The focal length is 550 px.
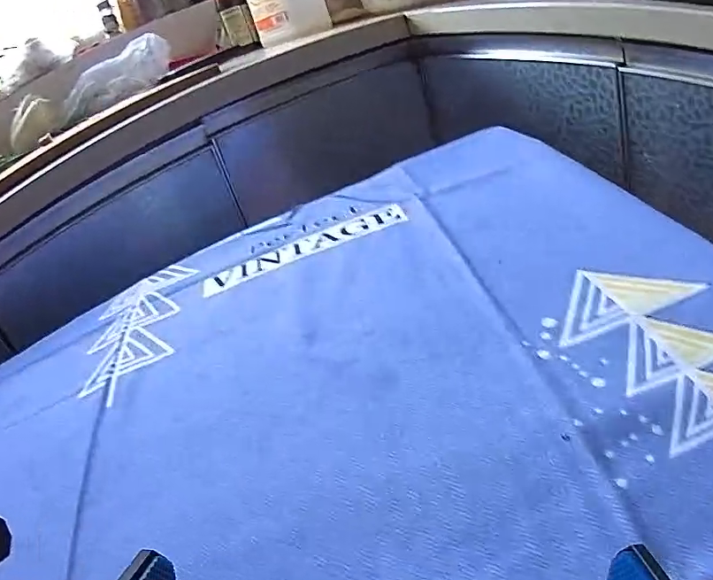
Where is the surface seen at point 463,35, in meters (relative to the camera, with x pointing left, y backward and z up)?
(-0.153, -0.759, 0.395)

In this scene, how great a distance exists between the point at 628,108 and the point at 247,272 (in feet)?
1.60

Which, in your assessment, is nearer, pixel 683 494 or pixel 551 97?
pixel 683 494

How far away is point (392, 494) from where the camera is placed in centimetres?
21.9

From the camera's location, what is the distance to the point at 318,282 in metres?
0.38

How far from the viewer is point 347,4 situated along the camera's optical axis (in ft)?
3.12

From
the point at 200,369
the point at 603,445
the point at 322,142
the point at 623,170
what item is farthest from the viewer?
the point at 322,142

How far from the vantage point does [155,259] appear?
74.6 cm

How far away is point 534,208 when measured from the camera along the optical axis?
378 millimetres

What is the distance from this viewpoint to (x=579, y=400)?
227 millimetres

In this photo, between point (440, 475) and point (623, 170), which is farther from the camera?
point (623, 170)

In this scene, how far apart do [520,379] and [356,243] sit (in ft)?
0.64

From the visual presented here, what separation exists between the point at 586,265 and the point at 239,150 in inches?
23.13

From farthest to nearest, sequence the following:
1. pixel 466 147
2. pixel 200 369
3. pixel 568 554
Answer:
pixel 466 147, pixel 200 369, pixel 568 554

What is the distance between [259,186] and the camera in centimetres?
80.5

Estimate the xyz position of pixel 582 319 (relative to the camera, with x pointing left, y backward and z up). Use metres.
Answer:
(-0.119, -0.271, -0.012)

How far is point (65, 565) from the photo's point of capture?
23.6 cm

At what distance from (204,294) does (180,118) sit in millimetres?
387

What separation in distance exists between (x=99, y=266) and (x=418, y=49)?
60.2 cm

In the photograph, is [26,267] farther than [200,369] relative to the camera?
Yes

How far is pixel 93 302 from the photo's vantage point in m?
0.71

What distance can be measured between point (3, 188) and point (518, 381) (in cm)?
73.4

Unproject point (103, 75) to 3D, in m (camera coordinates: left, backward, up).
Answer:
(0.519, -0.993, 0.470)
